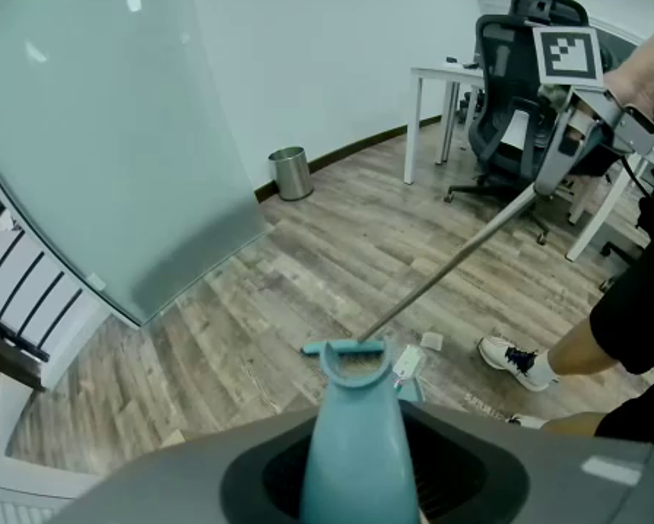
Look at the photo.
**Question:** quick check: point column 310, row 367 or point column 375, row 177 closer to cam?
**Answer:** point column 310, row 367

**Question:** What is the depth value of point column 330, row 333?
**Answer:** 799mm

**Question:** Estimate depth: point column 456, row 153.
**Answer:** 1810mm

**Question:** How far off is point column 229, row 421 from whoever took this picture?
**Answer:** 634mm

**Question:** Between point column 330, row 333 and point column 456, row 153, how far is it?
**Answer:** 2055mm

